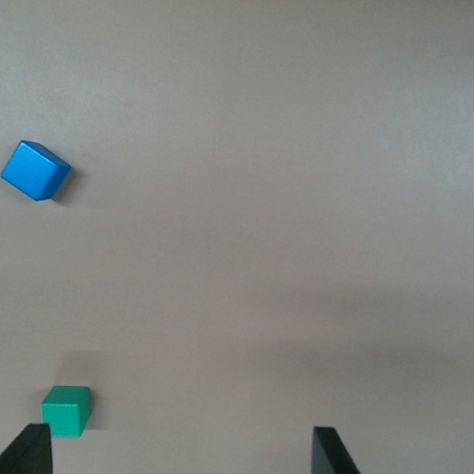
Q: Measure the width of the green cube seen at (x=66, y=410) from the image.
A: roughly 66 millimetres
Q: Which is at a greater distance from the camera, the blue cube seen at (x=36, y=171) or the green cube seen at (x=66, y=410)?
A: the green cube
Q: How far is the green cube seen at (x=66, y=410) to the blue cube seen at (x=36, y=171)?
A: roughly 301 millimetres
